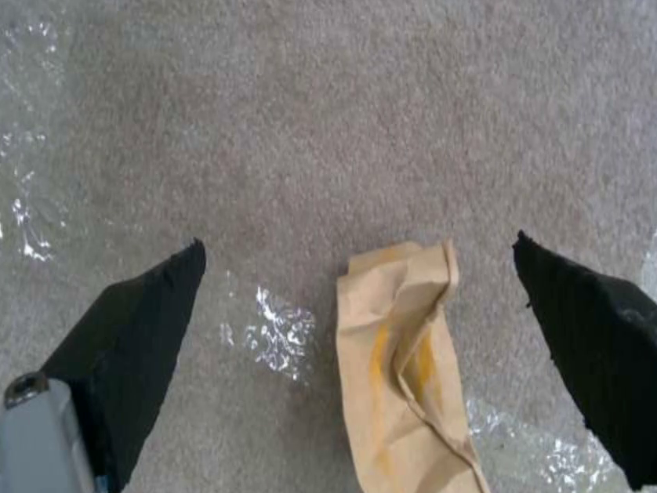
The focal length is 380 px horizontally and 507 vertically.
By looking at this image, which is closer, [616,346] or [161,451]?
[616,346]

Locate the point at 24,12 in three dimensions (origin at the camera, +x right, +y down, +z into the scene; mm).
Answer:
(-194, -112, 246)

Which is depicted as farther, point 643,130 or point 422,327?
point 643,130

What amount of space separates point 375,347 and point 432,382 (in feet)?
0.245

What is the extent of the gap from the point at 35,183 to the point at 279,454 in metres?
0.224

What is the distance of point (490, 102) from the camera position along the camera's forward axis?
0.323 meters

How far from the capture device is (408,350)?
26.6 cm

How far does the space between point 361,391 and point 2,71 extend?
277 millimetres

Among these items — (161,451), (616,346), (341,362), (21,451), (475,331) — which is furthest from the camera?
(475,331)

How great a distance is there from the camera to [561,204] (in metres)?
0.344

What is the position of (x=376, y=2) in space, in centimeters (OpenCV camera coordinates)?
(3.7, -14.1, 29.7)

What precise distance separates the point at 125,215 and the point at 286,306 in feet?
0.406

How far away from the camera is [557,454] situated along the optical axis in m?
0.361

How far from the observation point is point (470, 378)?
335 millimetres

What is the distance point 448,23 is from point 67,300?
1.065 feet

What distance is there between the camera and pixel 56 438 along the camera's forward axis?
0.063 m

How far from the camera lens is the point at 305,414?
30.3 cm

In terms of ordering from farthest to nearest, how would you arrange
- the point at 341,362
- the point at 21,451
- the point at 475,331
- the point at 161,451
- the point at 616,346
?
the point at 475,331
the point at 161,451
the point at 341,362
the point at 616,346
the point at 21,451

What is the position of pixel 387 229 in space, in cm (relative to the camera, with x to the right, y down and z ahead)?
(4.8, -1.0, 31.0)

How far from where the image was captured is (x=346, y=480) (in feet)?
1.030

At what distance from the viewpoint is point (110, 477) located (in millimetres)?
77

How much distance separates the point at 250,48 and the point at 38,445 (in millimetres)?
253
